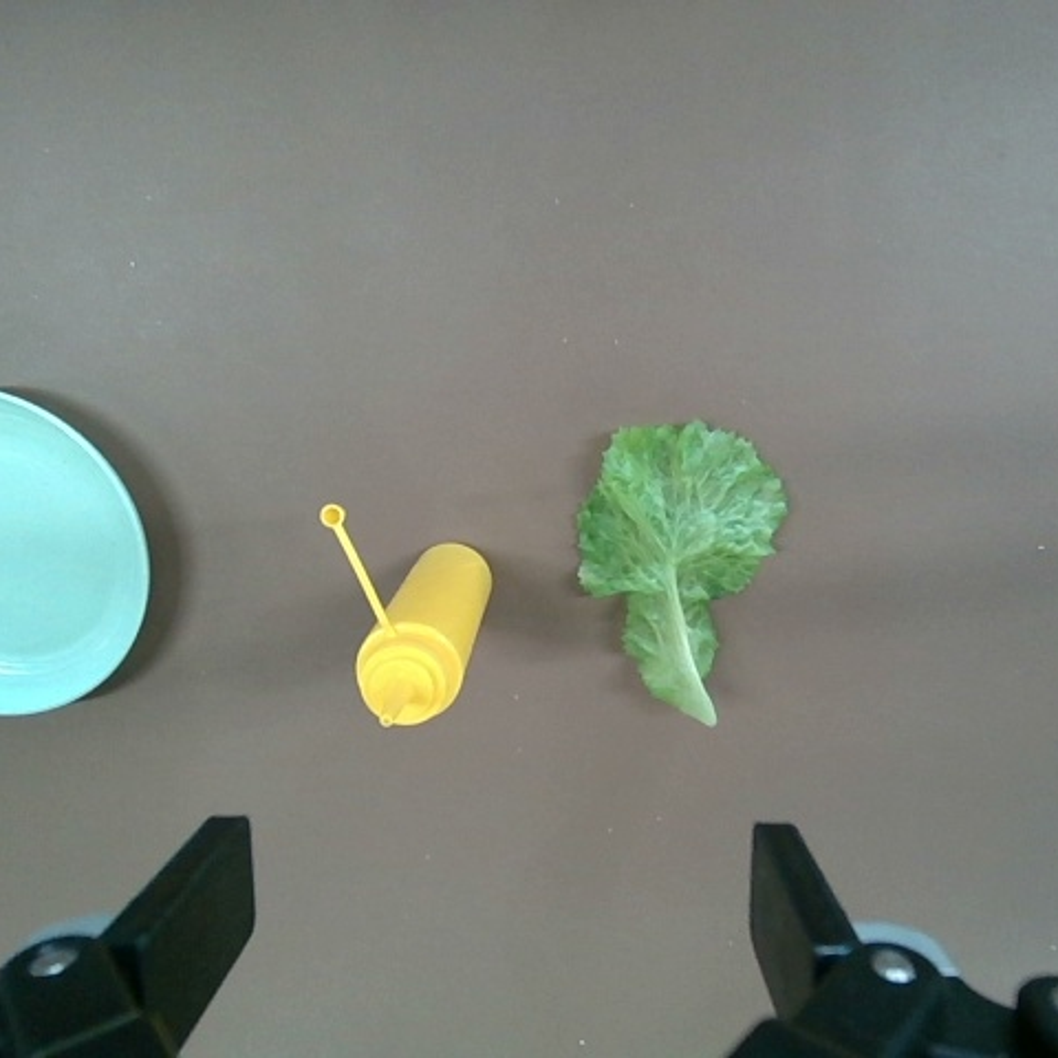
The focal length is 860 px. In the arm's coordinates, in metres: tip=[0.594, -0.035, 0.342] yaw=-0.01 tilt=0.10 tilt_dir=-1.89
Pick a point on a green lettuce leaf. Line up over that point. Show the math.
Green lettuce leaf: pixel (684, 512)
Spot straight below the gripper: (558, 509)
Gap right in the image ≈ 0.071 m
Gap up in the image ≈ 0.001 m
Image right, in the arm's axes = (cos(yaw), sin(yaw)) = (cos(-0.01), sin(-0.01)) = (1.000, -0.010)
Image up, in the arm's axes = (-sin(yaw), cos(yaw)) = (0.010, 1.000)
Move = gap right × image right + gap up × image up = 0.071 × (1.000, -0.010) + 0.001 × (0.010, 1.000) = (0.071, 0.000) m
New position = tip + move = (0.594, -0.035) + (0.071, 0.000) = (0.665, -0.035) m
Length of the move = √(0.071² + 0.000²) = 0.071 m
Already lined up (within 0.02 m)? 0.071 ≥ 0.02, so no
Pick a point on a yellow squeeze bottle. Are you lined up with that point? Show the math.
Yellow squeeze bottle: pixel (415, 655)
Spot straight below the gripper: (558, 509)
Gap right in the image ≈ -0.058 m
Gap up in the image ≈ -0.035 m
Image right, in the arm's axes = (cos(yaw), sin(yaw)) = (cos(-0.01), sin(-0.01)) = (1.000, -0.010)
Image up, in the arm's axes = (-sin(yaw), cos(yaw)) = (0.010, 1.000)
Move = gap right × image right + gap up × image up = -0.058 × (1.000, -0.010) + (-0.035) × (0.010, 1.000) = (-0.058, -0.034) m
New position = tip + move = (0.594, -0.035) + (-0.058, -0.034) = (0.536, -0.069) m
Length of the move = √((-0.058)² + (-0.034)²) = 0.067 m
Lined up (within 0.02 m)? 0.067 ≥ 0.02, so no
